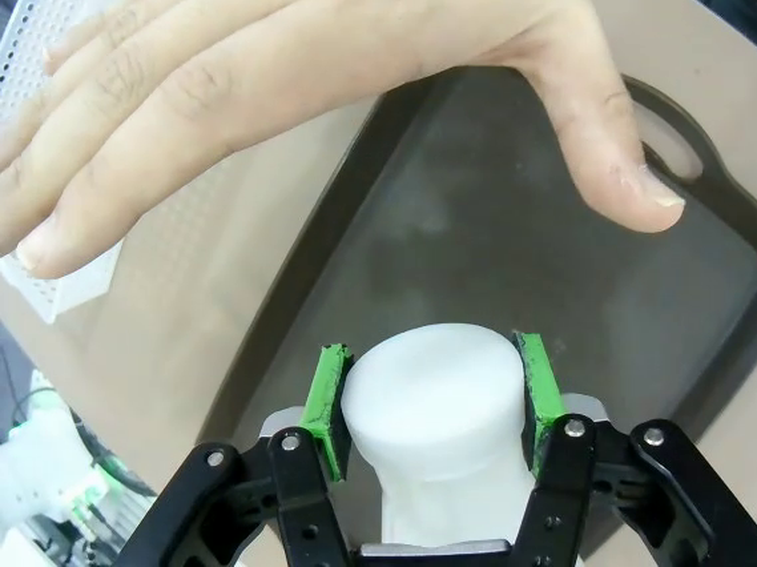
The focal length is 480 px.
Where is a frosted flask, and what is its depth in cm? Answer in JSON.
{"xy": [433, 397], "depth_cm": 12.8}
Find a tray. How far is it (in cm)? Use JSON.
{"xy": [450, 217], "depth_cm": 30.0}
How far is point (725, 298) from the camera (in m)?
0.274
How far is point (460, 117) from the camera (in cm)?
29.0
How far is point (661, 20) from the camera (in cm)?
26.1
